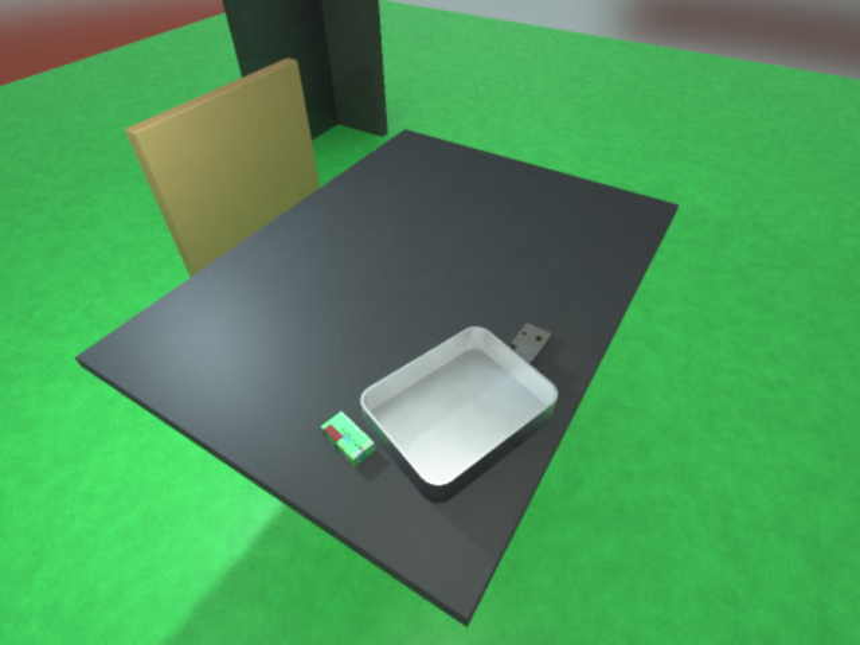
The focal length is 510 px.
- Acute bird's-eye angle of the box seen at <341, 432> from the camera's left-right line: 45 degrees
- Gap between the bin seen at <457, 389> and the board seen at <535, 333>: 42mm
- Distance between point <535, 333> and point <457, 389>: 193mm
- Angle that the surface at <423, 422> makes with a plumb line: 90 degrees
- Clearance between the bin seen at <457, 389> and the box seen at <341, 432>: 11mm
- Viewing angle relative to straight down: 45 degrees
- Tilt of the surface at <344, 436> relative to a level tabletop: 1 degree
